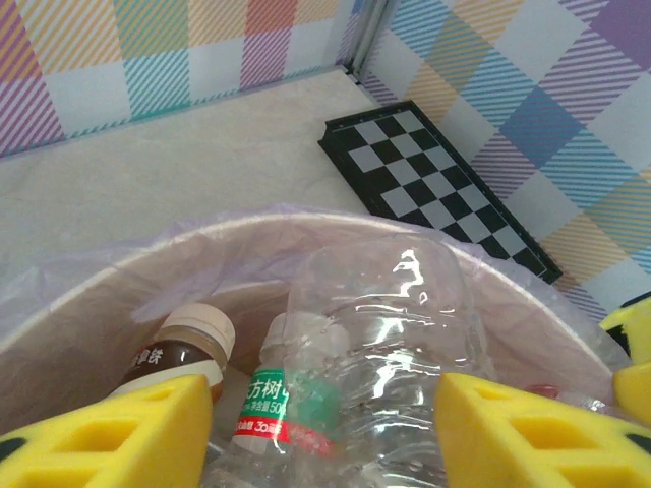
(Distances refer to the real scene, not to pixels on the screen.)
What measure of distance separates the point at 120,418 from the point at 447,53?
0.707 m

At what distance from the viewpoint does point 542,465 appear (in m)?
0.055

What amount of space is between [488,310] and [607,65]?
485 mm

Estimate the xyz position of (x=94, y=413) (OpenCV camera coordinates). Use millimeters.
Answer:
(-40, 30, 71)

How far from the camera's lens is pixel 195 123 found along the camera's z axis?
0.563m

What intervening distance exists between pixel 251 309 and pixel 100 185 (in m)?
0.373

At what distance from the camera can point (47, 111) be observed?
1.533ft

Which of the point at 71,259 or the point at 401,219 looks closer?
the point at 71,259

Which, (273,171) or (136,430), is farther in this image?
(273,171)

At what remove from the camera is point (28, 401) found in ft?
0.430

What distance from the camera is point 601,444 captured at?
0.061m

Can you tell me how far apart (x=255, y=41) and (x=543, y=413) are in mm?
628

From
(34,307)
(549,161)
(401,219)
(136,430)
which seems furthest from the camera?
(549,161)

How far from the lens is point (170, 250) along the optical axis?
14.3 cm

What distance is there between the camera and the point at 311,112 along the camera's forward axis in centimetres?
64.1

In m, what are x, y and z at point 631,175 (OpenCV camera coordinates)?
(0.410, -0.092, 0.520)

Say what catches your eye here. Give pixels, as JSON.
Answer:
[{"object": "clear bottle", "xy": [387, 337]}]

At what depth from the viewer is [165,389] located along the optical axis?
0.266 feet
